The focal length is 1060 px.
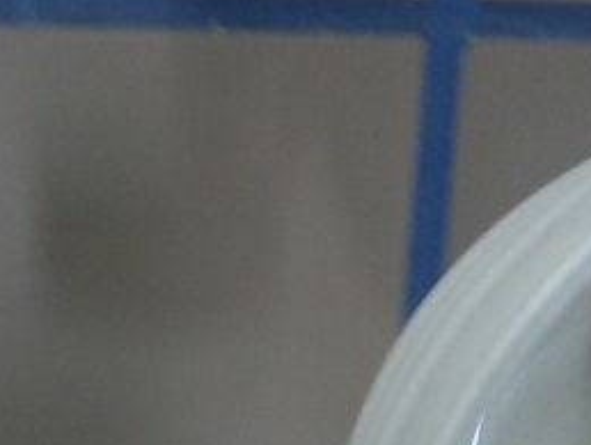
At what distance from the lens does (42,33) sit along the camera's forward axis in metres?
0.240

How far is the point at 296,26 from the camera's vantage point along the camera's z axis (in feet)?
0.832

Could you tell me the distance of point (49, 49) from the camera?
9.47 inches

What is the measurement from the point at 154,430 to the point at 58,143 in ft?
0.242

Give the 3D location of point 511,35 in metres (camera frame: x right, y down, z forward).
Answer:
(0.054, -0.047, 0.267)

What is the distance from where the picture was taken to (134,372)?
256mm

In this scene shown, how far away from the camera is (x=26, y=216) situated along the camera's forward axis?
0.244 metres

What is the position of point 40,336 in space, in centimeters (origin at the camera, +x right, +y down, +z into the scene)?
(-6.0, 2.7, 24.9)

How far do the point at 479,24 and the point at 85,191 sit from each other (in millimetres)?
105

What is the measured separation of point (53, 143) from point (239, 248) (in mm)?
51

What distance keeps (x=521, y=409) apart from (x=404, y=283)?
0.085 m

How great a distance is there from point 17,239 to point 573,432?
0.130 meters

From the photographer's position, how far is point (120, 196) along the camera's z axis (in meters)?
0.249

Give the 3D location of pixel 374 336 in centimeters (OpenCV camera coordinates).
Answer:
(2.0, 2.9, 27.0)

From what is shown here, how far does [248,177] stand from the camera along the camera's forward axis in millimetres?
256

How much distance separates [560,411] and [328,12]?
11.3 cm

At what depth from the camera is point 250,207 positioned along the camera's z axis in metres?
0.257

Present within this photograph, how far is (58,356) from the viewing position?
251 mm
